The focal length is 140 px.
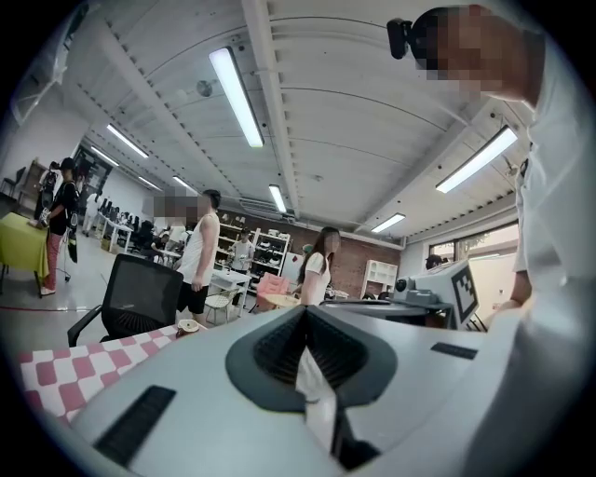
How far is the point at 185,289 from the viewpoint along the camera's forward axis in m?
1.052

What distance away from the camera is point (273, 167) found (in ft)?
8.506

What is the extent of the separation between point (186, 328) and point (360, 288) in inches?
182.88

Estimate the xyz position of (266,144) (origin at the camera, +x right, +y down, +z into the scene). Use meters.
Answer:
(-0.536, -1.523, 2.023)

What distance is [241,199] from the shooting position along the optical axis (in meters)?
4.255

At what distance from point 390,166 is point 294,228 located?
3.344 metres

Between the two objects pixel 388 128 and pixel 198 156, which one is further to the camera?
pixel 198 156

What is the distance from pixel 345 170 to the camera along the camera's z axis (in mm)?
2172

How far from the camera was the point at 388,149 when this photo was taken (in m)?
1.497

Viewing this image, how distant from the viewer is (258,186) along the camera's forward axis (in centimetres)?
352.6

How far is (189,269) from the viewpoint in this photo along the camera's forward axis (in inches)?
41.06

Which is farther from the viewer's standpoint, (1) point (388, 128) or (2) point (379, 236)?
(2) point (379, 236)

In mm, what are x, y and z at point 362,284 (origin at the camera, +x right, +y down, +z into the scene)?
(2040, 1513, 4214)

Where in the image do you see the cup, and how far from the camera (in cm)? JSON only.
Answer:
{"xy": [189, 326], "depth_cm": 49.4}

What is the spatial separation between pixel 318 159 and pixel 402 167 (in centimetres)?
131.3

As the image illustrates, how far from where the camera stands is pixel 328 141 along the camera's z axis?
1.687 metres

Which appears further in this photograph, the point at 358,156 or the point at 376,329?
the point at 358,156

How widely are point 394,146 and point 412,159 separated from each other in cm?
35.1
